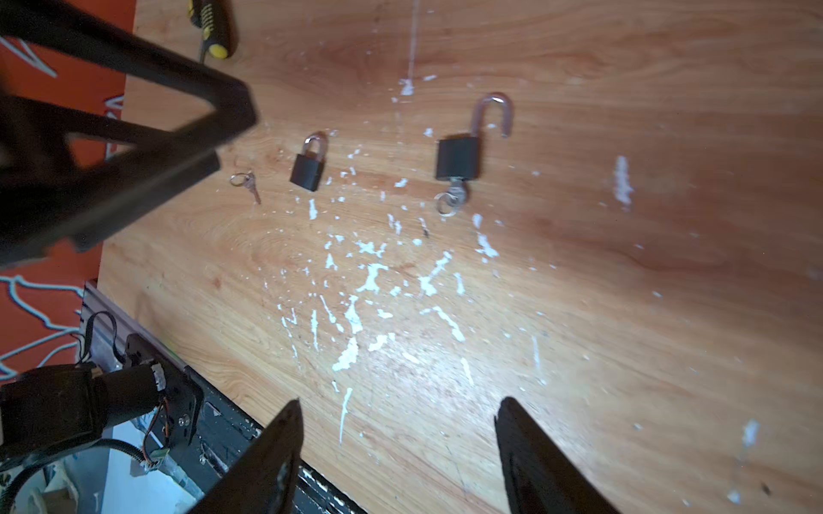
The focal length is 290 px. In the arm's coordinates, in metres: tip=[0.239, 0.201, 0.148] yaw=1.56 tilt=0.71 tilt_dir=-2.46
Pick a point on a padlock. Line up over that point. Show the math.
Padlock: pixel (307, 170)
Where the gripper would land: (486, 331)
Gap right in the picture ≈ -0.169 m
Gap up in the picture ≈ 0.135 m
Picture right, in the arm's axes = (cos(yaw), sin(yaw)) = (cos(1.56), sin(1.56)) = (0.011, 1.000)
Picture up, in the arm's axes = (-sin(yaw), cos(yaw)) = (-1.000, 0.011)
Move = gap right × picture right + gap up × picture up = -0.169 × (0.011, 1.000) + 0.135 × (-1.000, 0.011) = (-0.137, -0.168) m
New position = tip + move = (0.239, 0.201) + (-0.137, -0.168) = (0.102, 0.033) m
Length of the move = √((-0.137)² + (-0.168)²) = 0.217 m
Lined up to begin with (within 0.02 m)? 0.217 ≥ 0.02, so no
